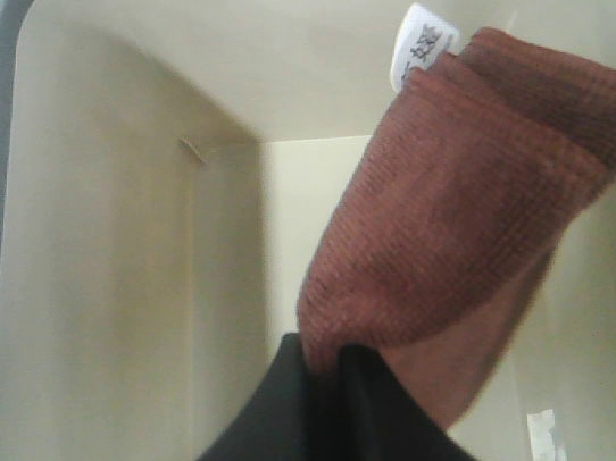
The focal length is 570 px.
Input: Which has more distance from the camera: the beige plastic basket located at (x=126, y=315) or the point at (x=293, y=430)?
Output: beige plastic basket located at (x=126, y=315)
